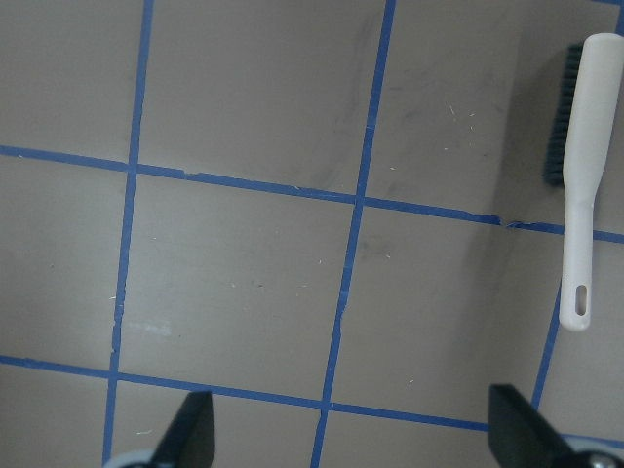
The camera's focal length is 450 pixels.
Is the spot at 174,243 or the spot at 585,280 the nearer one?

spot at 585,280

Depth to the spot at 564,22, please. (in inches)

17.9

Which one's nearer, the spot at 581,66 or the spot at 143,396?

spot at 581,66

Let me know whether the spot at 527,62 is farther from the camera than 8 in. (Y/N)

Y.

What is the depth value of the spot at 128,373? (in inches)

20.4

